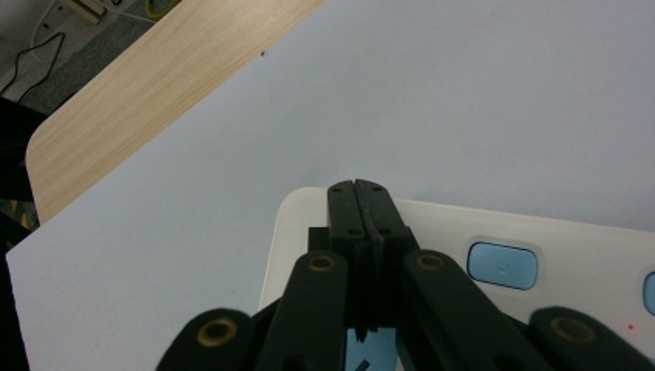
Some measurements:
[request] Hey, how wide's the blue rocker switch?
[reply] approximately 1.1 cm
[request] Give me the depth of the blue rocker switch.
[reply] approximately 9.6 cm
